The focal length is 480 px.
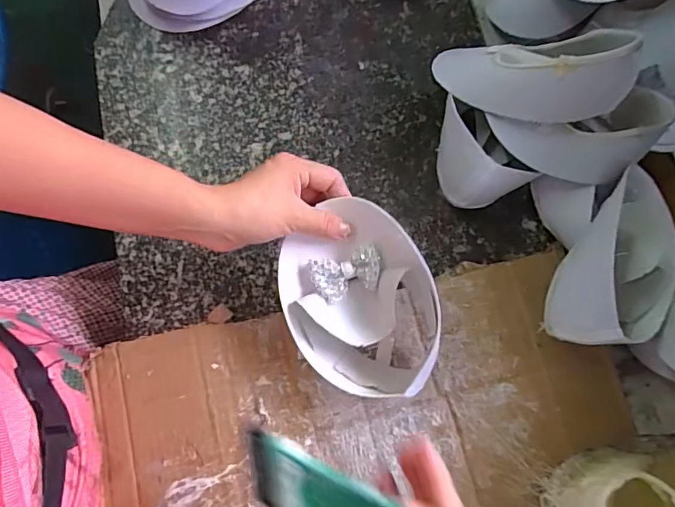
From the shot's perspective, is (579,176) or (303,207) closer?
(303,207)

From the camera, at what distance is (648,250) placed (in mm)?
386

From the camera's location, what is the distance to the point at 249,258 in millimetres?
436

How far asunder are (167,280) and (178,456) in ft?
0.489

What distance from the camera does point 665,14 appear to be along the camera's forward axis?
392 millimetres

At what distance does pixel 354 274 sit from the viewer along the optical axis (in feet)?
1.203

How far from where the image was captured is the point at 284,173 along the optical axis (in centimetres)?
34.0

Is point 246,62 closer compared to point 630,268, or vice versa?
point 630,268

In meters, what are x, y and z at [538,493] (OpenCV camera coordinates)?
(0.158, 0.189, 0.376)

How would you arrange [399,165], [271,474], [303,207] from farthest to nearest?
[399,165] → [303,207] → [271,474]

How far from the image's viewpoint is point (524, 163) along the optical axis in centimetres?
40.2

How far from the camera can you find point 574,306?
1.217ft

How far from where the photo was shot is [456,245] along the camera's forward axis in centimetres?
43.2

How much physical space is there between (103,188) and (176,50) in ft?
0.814

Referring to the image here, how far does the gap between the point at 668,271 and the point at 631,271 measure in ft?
0.120

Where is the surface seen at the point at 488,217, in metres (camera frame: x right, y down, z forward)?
(0.139, -0.033, 0.439)

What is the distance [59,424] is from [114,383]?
6.6 centimetres

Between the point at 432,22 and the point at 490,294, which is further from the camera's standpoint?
the point at 432,22

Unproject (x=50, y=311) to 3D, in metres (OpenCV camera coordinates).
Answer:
(-0.273, 0.055, 0.454)

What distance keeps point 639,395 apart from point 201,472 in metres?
0.382

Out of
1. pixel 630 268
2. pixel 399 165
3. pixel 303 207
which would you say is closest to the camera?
pixel 303 207

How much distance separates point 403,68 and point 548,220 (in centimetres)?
19.9

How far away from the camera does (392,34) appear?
0.480 meters
